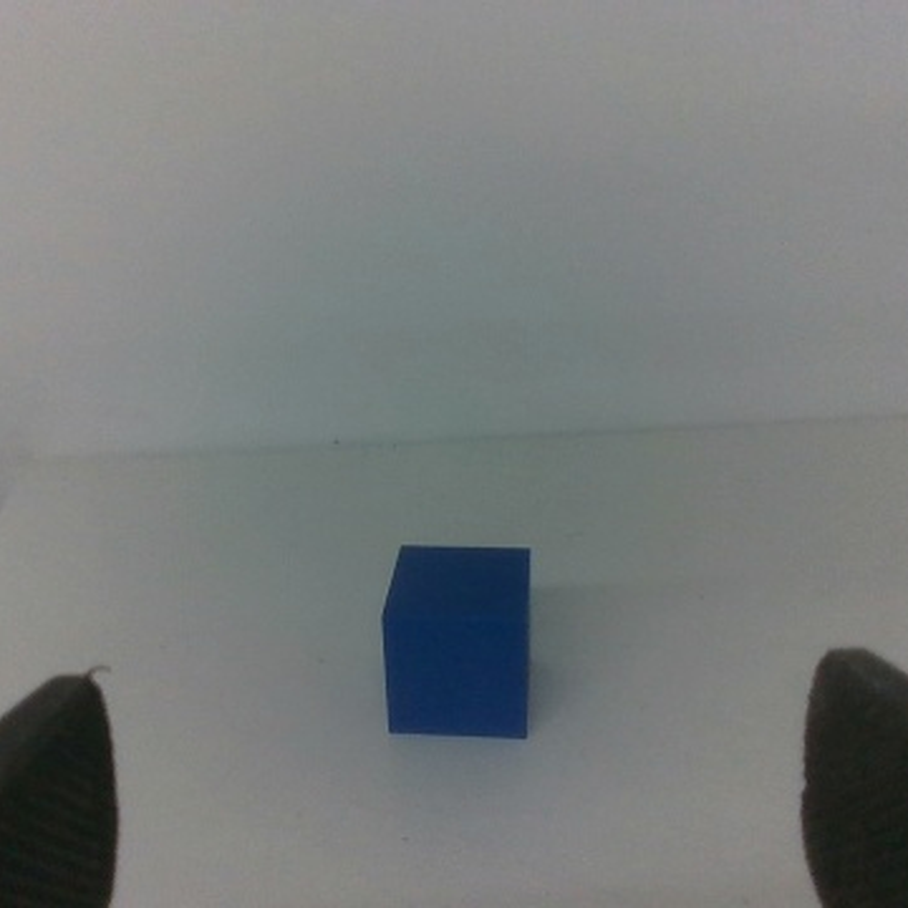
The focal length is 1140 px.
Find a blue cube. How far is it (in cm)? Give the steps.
Location: (460, 641)
Endpoints: (453, 734), (458, 547)
Size in the image = sqrt((458 - 453)^2 + (734 - 547)^2) = 187 px
Physical size: about 6.8 cm
Depth = focal length * physical size / size in the image = 1140 * 6.8 / 187 = 41.5 cm
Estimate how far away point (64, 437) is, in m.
0.639
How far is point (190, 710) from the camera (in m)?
0.435
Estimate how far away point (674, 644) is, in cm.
45.7
